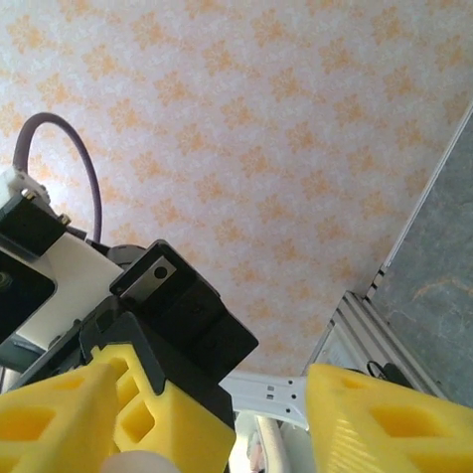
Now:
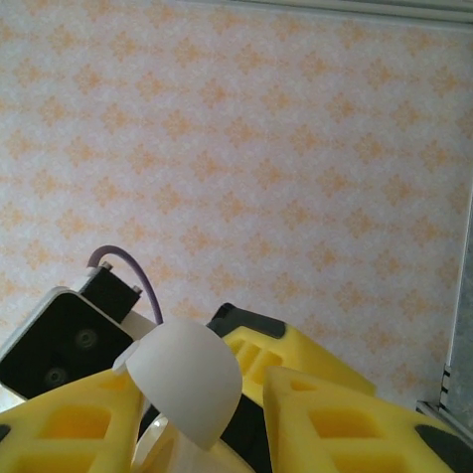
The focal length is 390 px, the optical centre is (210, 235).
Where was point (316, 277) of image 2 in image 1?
[289, 158]
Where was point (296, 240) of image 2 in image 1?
[279, 114]
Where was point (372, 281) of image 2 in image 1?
[342, 174]
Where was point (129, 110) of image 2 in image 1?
out of view
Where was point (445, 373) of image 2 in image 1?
[380, 272]
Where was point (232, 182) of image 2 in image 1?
[225, 28]
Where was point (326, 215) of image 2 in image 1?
[318, 93]
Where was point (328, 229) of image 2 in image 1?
[315, 109]
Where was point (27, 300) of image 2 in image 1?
out of view
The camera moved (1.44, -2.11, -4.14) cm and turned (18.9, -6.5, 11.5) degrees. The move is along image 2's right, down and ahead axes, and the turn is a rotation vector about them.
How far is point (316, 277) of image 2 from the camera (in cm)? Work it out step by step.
Match in image 1: (289, 158)
Lens distortion: small
Corrected for the turn = (289, 158) rotated by (-18.9, 6.5, -11.5) degrees = (330, 268)
Shift in x = 330 - 316 = 14 px
Pixels from centre = 330 - 210 = 120 px
Depth = (focal length * move right - pixels from centre * move ahead) / shift = (390 * 1.44 - 120 * (-4.14)) / 14 = (561.6 - (-496.8)) / 14 = 1058.4 / 14 = 75.6 cm
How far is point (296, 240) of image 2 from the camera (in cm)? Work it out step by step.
Match in image 1: (279, 114)
Lens distortion: small
Corrected for the turn = (279, 114) rotated by (-18.9, 6.5, -11.5) degrees = (309, 229)
Shift in x = 309 - 296 = 13 px
Pixels from centre = 309 - 210 = 99 px
Depth = (focal length * move right - pixels from centre * move ahead) / shift = (390 * 1.44 - 99 * (-4.14)) / 13 = (561.6 - (-409.86)) / 13 = 971.46 / 13 = 74.7 cm
